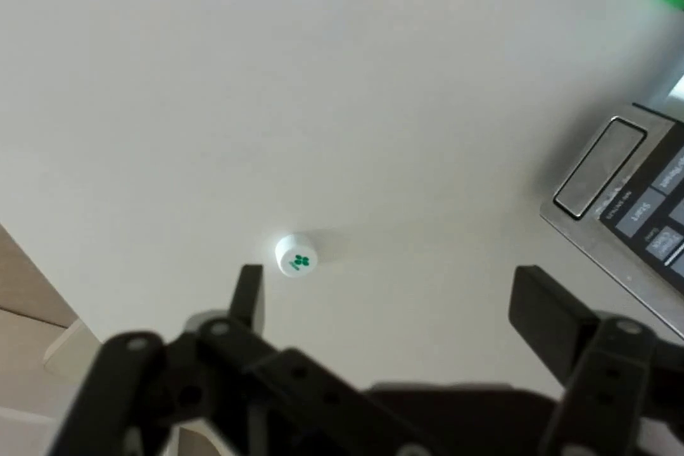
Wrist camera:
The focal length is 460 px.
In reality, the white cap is 2.8 centimeters wide.
